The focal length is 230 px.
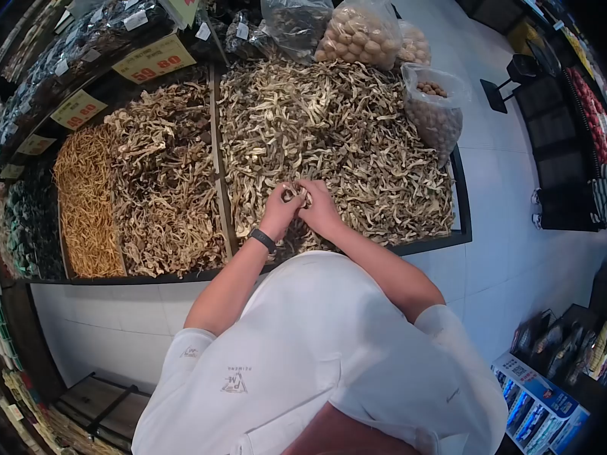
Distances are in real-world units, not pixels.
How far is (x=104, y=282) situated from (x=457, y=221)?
1.337m

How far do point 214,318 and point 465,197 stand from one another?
2.595 ft

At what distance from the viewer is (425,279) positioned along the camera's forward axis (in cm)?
37.8

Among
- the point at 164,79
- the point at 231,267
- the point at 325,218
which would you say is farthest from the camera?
the point at 164,79

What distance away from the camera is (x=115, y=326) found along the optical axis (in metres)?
1.682

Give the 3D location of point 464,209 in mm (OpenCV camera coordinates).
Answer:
(538, -62, 641)

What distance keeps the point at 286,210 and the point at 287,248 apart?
18.9 cm

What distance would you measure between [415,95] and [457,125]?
20.5cm

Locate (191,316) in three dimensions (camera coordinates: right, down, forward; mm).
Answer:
(-199, 160, 362)

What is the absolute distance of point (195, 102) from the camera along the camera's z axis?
1.847 feet

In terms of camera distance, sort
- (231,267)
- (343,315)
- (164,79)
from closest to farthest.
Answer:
(343,315), (231,267), (164,79)

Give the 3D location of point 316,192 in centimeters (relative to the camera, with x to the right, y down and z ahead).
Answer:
(2.9, -7.7, 51.5)

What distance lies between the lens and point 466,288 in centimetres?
157.6

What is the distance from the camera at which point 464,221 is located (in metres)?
0.644

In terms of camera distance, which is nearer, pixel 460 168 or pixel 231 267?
pixel 231 267

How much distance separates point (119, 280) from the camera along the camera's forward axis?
2.138 ft

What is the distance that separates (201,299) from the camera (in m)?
0.381

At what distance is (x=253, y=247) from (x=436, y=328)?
356 mm

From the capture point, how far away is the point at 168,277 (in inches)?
24.35

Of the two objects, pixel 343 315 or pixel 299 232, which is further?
pixel 299 232

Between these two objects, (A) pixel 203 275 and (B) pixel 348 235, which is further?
(A) pixel 203 275

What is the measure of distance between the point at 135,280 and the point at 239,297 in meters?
0.508

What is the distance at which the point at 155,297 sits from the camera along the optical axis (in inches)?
61.71
